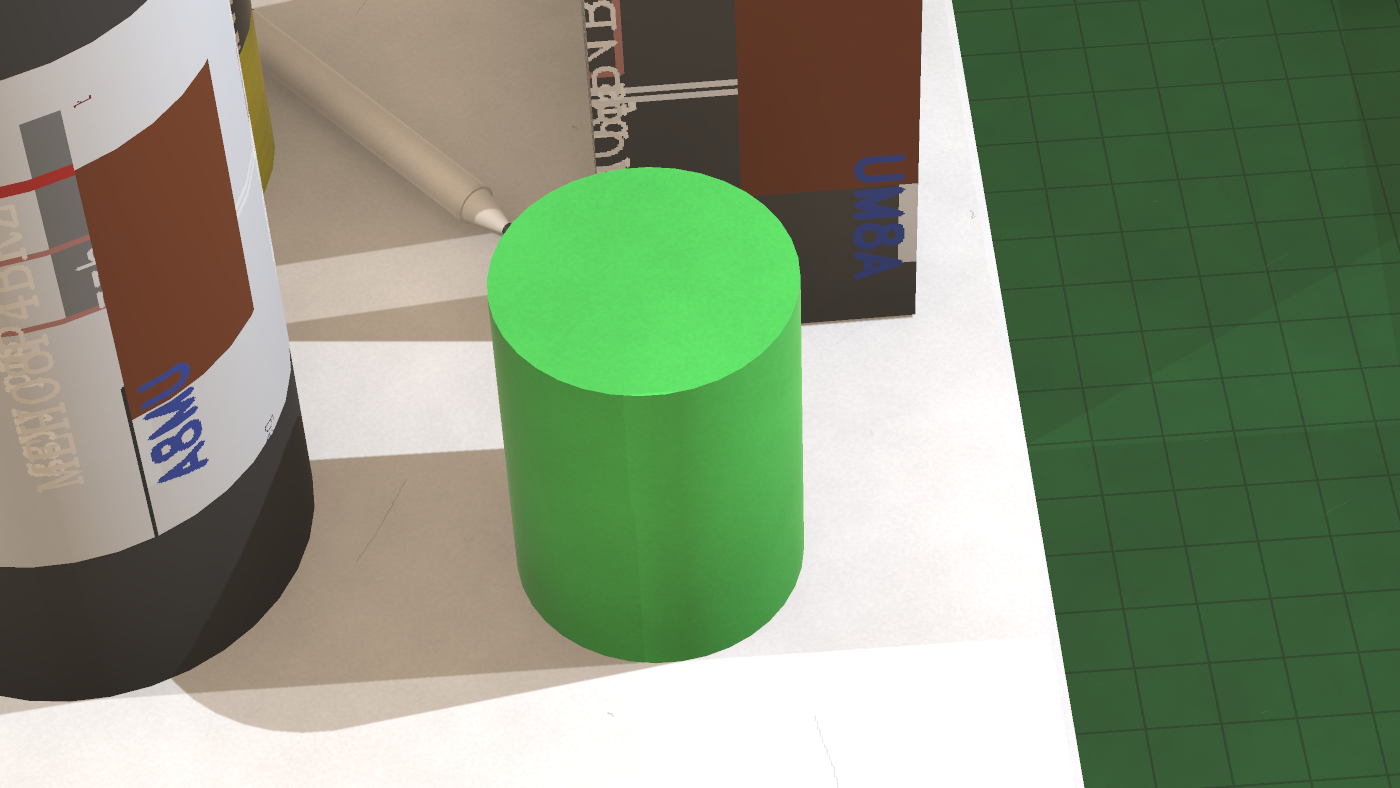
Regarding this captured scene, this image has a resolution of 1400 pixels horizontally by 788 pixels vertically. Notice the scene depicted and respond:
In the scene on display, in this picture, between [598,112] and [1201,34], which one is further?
[1201,34]

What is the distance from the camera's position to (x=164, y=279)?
1.927 ft

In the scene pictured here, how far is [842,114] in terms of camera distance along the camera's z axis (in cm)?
66.6

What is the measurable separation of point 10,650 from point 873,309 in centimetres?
18.5

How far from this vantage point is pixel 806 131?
2.193ft

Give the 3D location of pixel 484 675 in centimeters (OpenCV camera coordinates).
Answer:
(-4.0, 5.2, 65.4)

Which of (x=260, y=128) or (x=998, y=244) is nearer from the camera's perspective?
(x=260, y=128)

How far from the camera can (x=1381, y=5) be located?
1.892m

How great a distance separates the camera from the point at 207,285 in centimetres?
59.9

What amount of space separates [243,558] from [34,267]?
3.85 inches

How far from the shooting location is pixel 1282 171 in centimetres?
181.1

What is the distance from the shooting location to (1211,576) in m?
1.638

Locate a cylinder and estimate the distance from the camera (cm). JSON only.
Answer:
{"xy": [651, 410], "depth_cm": 60.1}

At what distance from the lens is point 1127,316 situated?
5.735 ft

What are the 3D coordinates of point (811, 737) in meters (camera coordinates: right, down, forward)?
(0.020, 0.063, 0.642)

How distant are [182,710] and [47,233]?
0.121 m

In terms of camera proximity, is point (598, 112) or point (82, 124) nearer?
point (82, 124)

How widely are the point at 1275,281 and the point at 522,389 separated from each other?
1193 millimetres
